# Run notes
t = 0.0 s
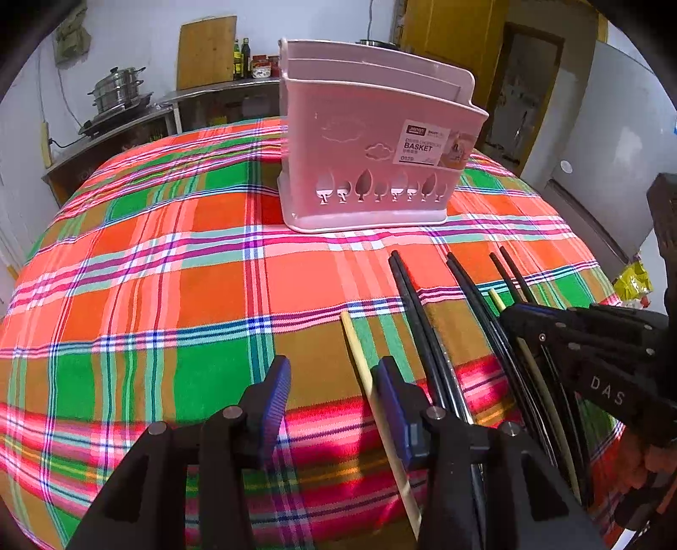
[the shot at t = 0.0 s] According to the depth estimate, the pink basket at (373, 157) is 6.0 in from the camera.
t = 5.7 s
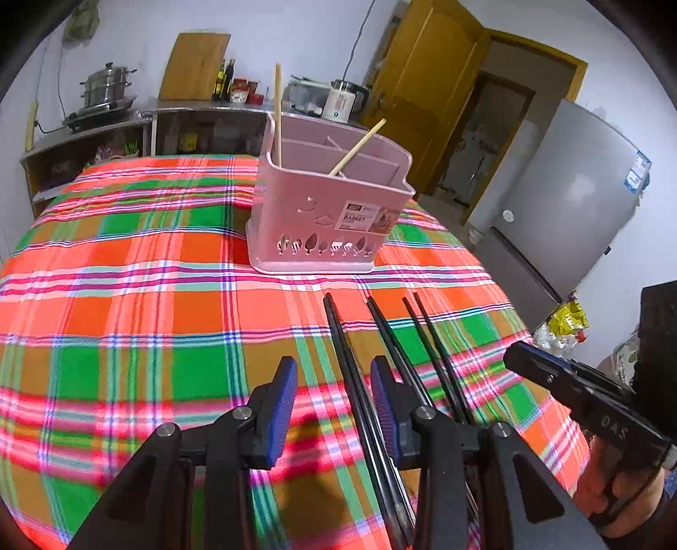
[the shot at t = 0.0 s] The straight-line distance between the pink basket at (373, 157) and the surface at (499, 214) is 6.9 in.
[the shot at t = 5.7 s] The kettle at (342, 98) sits 41.1 in from the camera.
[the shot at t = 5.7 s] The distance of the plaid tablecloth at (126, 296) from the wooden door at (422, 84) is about 73.1 in.
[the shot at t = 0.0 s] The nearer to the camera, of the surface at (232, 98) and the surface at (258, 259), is the surface at (258, 259).
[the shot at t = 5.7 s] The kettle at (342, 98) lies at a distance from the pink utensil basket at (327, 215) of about 48.6 in.
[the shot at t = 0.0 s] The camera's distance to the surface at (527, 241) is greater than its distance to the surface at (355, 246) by 1.3 in.
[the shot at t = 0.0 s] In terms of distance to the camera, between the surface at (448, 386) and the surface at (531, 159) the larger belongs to the surface at (531, 159).
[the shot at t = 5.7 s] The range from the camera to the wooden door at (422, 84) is 46.9 in.
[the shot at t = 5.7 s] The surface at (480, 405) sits 8.4 in from the camera.
